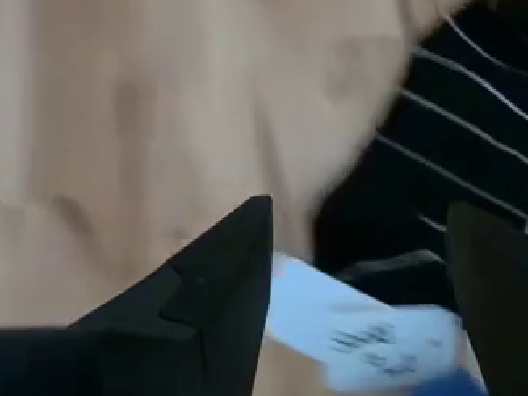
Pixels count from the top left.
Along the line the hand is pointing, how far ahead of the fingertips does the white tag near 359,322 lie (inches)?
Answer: 2.3 inches
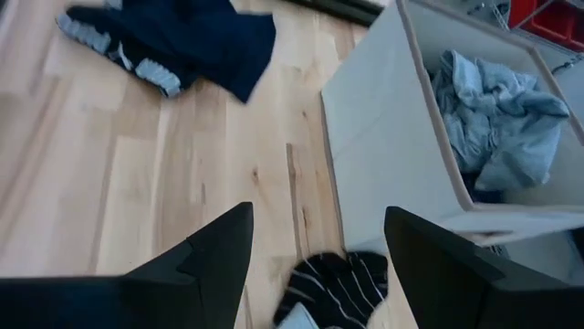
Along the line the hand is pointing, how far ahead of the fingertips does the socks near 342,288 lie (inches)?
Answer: 7.7 inches
